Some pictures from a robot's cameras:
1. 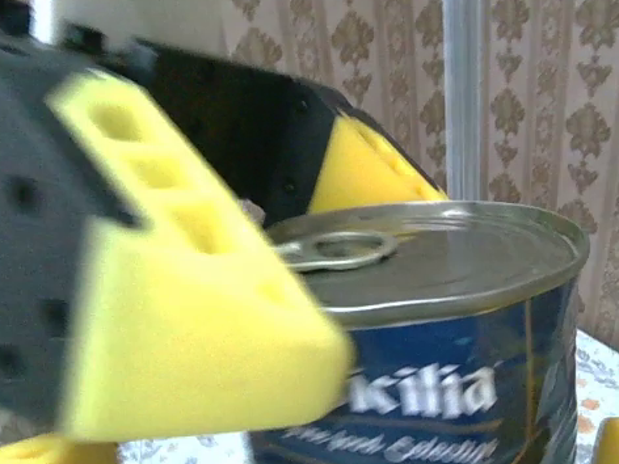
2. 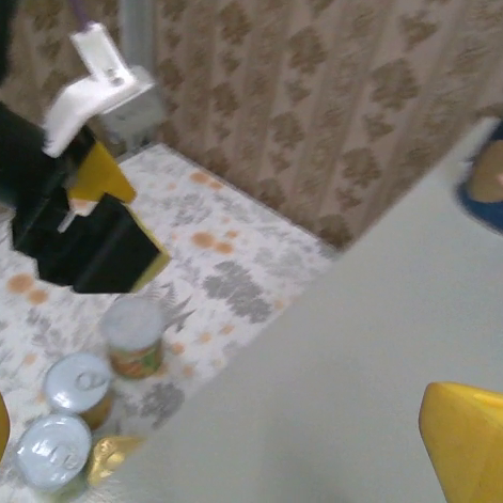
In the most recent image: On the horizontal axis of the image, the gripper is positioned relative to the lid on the right.
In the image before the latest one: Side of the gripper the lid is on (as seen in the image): right
